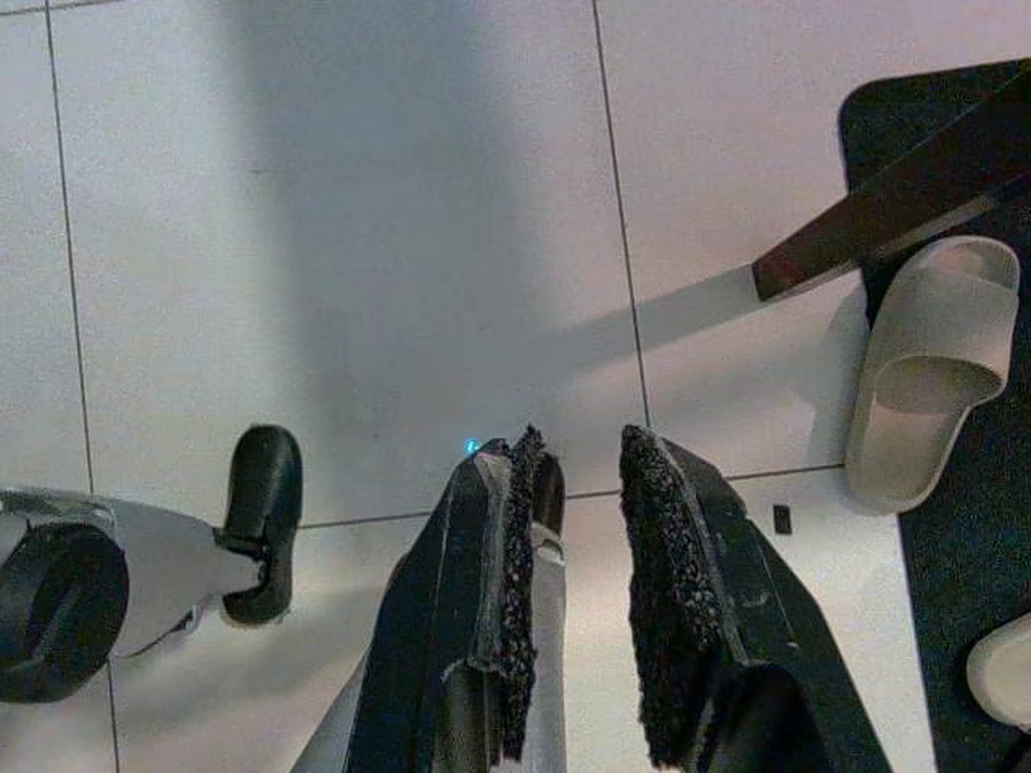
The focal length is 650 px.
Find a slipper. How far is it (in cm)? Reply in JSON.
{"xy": [927, 369], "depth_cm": 58.3}
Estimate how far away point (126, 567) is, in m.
0.36
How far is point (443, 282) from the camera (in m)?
0.65
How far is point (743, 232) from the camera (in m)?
0.64
